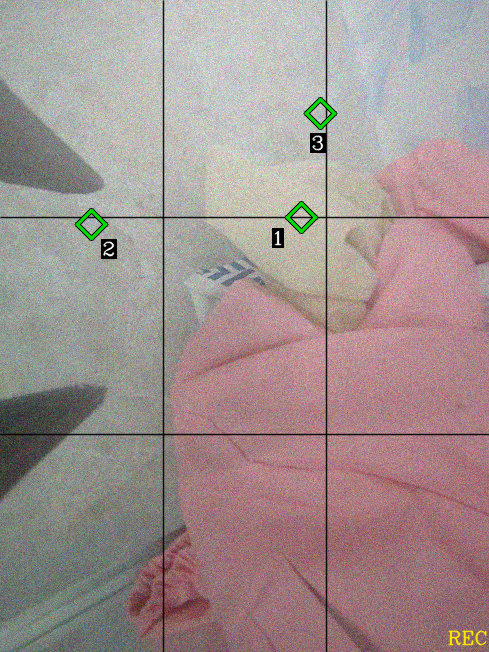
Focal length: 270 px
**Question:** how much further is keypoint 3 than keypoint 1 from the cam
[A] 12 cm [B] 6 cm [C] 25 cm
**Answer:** A

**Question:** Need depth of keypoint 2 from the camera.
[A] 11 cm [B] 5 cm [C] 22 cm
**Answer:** C

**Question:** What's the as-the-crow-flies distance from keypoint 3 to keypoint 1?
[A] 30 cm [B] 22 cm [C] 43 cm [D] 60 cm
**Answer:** B

